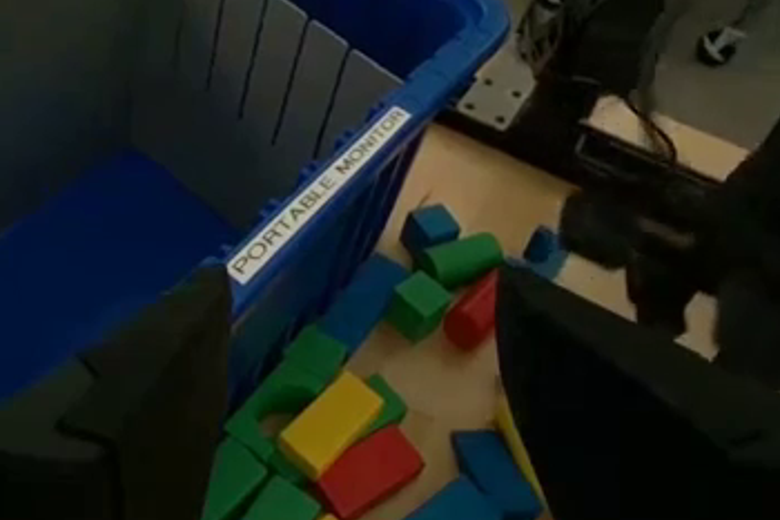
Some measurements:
Would the gripper still be short of the red block seen at (379, 463) after advancing 12 cm in the direction it points?
Answer: Yes
to reach the yellow block seen at (322, 434) the gripper should move how much each direction in its frame
Use cm.
Answer: Relative to the gripper's fingertips, the yellow block seen at (322, 434) is positioned 0.1 cm left, 21.0 cm down and 22.3 cm forward.
Should the arm shift up or down, in the image from its camera, to be aimed at the red block seen at (379, 463)?
Answer: Aiming the end effector at the red block seen at (379, 463) requires, in the camera image, a move down.
What's the horizontal offset of the red block seen at (379, 463) from the tool tip in this view? Use cm.
Answer: Taken left-right from the claw, the red block seen at (379, 463) is located 3.1 cm right.
